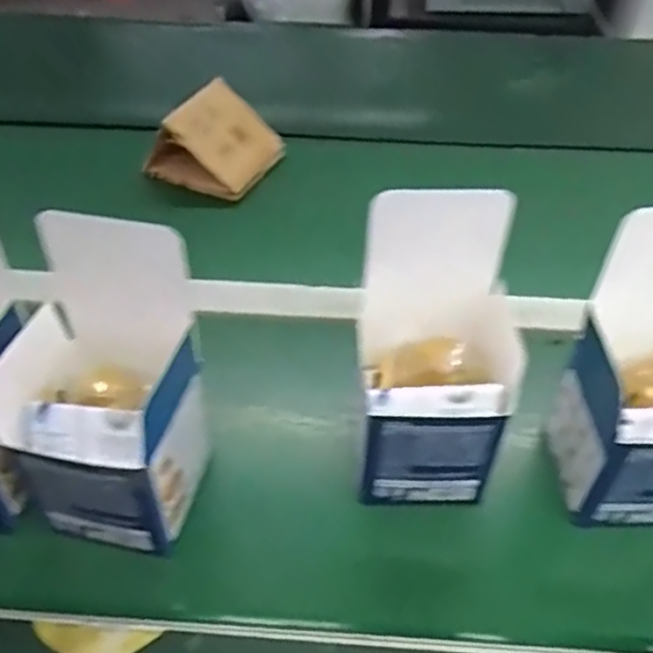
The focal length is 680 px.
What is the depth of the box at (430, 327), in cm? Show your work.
Endpoints: (439, 190), (439, 501)
True size ≈ 19.0 cm
Size in pixels = 501 − 190 = 311 px
Distance from the camera = focal length × true size ÷ size in pixels = 680 × 19.0 ÷ 311 = 41.5 cm
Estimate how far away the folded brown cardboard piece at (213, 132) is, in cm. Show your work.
Endpoints: (151, 177), (236, 93)
True size ≈ 12.5 cm
Size in pixels = √((236 − 151)² + (177 − 93)²) = 120 px
Distance from the camera = focal length × true size ÷ size in pixels = 680 × 12.5 ÷ 120 = 70.8 cm
